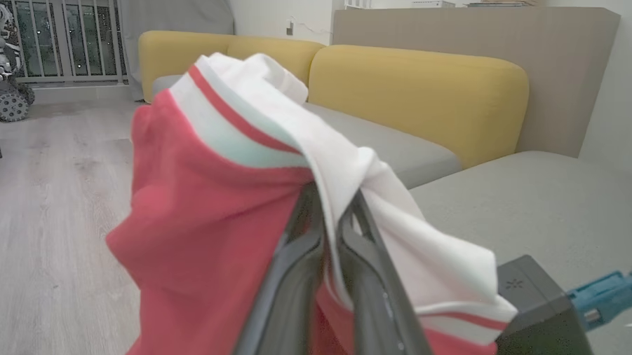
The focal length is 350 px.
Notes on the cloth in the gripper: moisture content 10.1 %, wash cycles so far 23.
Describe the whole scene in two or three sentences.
A dark gripper holds up a red and white piece of fabric with pale green bands in a bright room. Behind it is a sofa with yellow back cushions and grey seating, next to a pale wood-look floor. Part of a wheeled machine is visible at the left edge, near a window or glass door with bars.
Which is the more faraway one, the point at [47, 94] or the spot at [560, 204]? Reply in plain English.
Of the point at [47, 94] and the spot at [560, 204], the one with the larger depth is the point at [47, 94].
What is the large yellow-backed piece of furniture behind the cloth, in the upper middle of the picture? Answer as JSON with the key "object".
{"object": "sofa"}
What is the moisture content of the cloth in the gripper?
10.1 %
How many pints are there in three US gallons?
24 pints
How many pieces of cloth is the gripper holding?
One piece
